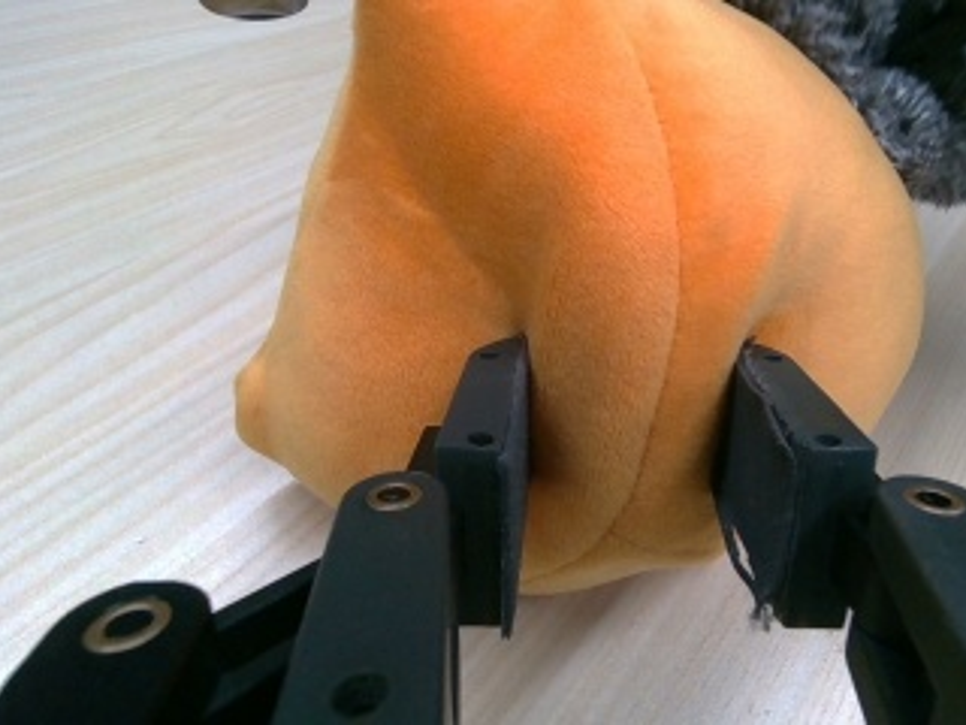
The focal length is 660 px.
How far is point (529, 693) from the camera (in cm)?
13.6
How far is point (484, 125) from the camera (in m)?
0.092
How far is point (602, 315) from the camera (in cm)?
8.9
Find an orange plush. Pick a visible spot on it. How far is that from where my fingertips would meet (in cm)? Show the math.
Where the fingertips would meet: pixel (623, 406), depth ≈ 11.4 cm
Orange plush: pixel (605, 185), depth ≈ 8.6 cm
Forward = object depth - fingertip depth = 8.6 - 11.4 = -2.8 cm
Right of the fingertips ≈ -0.5 cm
Down from the fingertips ≈ -3.1 cm
Total distance = √(forward² + right² + down²) = √((-2.8)² + (-0.5)² + (-3.1)²) = 4.2 cm
